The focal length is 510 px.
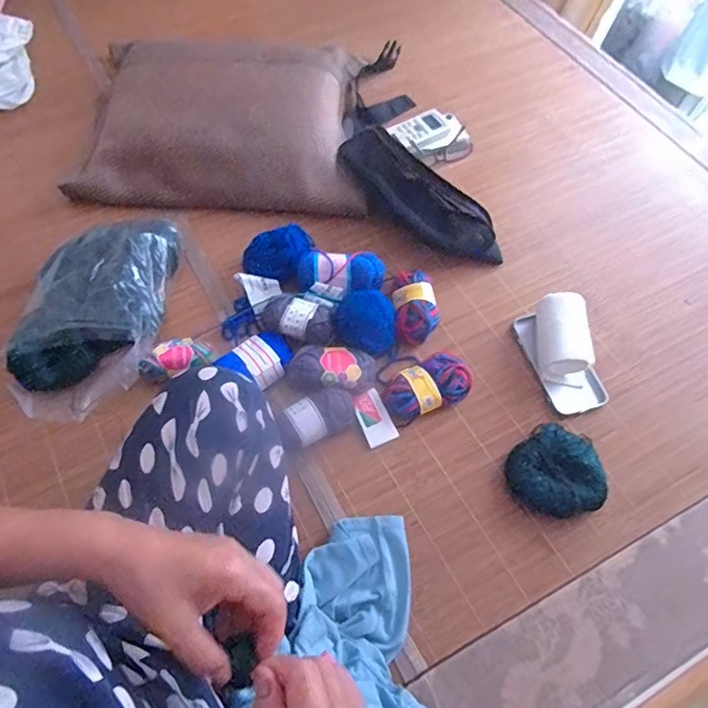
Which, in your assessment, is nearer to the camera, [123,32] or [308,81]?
[308,81]

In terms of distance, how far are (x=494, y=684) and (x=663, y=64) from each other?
79.92 inches

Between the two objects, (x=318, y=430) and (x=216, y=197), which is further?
(x=216, y=197)

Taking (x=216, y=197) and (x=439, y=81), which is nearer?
(x=216, y=197)

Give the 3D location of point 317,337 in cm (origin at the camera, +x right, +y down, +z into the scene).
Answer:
(-5.0, -2.1, 67.4)

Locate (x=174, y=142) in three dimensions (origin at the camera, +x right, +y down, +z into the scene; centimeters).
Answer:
(-28.4, -33.3, 78.7)

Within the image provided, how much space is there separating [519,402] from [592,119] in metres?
0.611

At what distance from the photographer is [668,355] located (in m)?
0.751

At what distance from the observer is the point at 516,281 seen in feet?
2.597

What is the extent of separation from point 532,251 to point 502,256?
0.208 ft

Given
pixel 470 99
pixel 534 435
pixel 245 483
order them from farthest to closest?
pixel 470 99
pixel 534 435
pixel 245 483

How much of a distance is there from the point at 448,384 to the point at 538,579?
242mm

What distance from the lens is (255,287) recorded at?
28.22 inches

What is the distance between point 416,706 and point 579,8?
172.2 centimetres

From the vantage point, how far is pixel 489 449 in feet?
2.174

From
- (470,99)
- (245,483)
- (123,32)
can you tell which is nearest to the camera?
(245,483)

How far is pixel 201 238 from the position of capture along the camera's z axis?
779mm

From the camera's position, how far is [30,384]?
0.625 metres

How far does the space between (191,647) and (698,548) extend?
0.583 meters

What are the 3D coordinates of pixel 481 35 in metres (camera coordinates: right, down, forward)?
(0.257, -0.653, 1.085)

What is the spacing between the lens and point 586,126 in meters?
0.975

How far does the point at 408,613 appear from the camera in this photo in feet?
1.846

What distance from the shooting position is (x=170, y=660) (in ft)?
1.322
